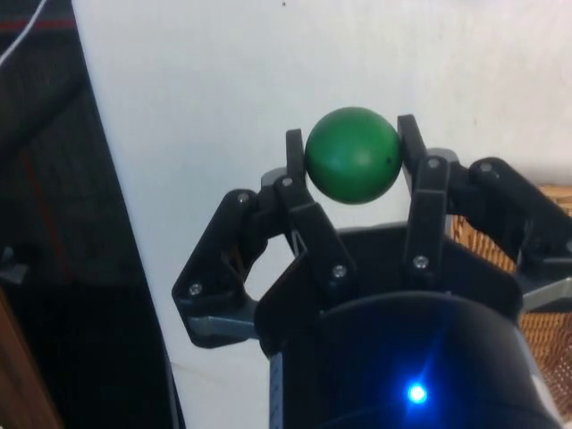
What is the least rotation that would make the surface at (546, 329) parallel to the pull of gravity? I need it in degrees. 87
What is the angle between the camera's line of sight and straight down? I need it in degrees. 34
